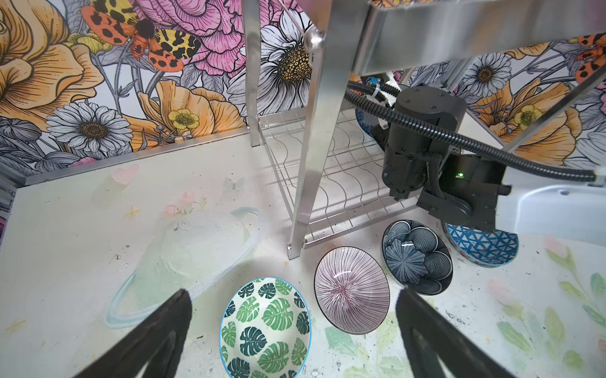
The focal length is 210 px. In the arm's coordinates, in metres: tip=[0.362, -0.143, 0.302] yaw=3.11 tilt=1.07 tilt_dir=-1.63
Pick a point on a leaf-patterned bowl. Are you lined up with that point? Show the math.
Leaf-patterned bowl: at (266, 326)
Going straight down, the gripper lands at: (282, 328)
Gap right in the image ≈ -0.024 m
Gap up in the image ≈ 0.002 m
Image right, in the arm's axes = (cos(yaw), sin(yaw)) = (cos(3.11), sin(3.11)) = (-1.000, 0.032)
Image up, in the arm's axes = (-sin(yaw), cos(yaw)) = (-0.032, -1.000)
Move = gap right × image right + gap up × image up = -0.024 × (-1.000, 0.032) + 0.002 × (-0.032, -1.000) = (0.024, -0.003) m
Goal = tip + move = (0.362, -0.143) + (0.024, -0.003) = (0.386, -0.146) m
Distance to move = √(0.024² + (-0.003)²) = 0.024 m
Lined up (within 0.02 m)? 0.024 ≥ 0.02, so no
